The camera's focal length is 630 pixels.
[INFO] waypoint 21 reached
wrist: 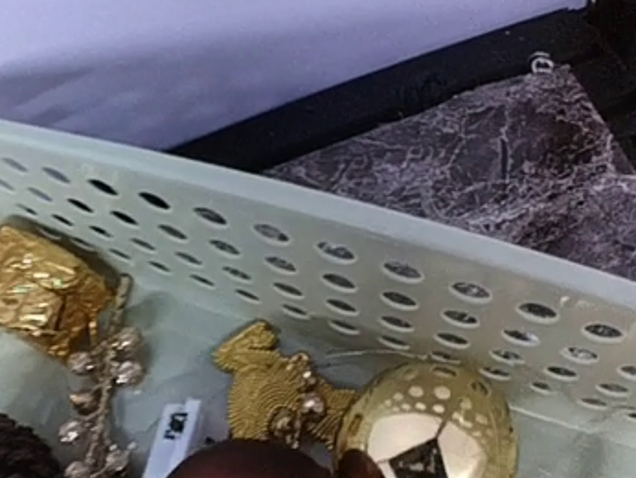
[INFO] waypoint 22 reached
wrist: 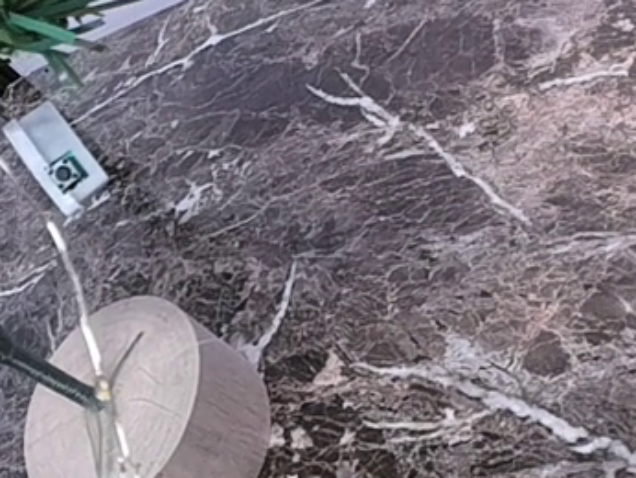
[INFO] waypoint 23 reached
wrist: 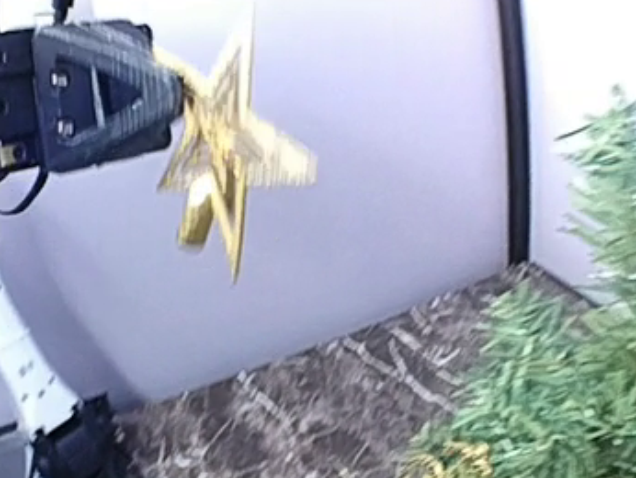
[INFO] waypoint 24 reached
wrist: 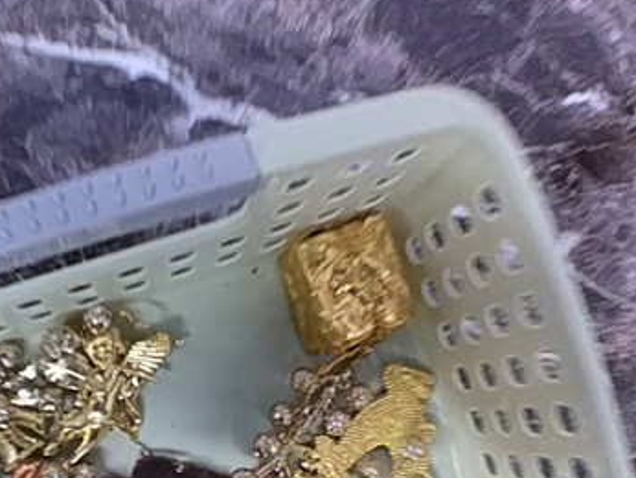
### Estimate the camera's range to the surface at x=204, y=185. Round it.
Approximately 13 cm

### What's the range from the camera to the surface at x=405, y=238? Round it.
Approximately 21 cm

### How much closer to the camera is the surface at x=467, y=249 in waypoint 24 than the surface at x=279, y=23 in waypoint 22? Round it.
24 cm

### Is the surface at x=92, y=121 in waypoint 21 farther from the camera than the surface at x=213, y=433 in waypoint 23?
No

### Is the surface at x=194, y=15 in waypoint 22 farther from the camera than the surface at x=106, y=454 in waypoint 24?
Yes

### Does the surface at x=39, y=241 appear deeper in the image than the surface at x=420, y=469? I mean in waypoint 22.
Yes

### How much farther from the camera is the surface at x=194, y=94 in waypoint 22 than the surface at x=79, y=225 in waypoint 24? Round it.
30 cm

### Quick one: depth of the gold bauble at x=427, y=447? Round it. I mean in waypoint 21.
Approximately 14 cm

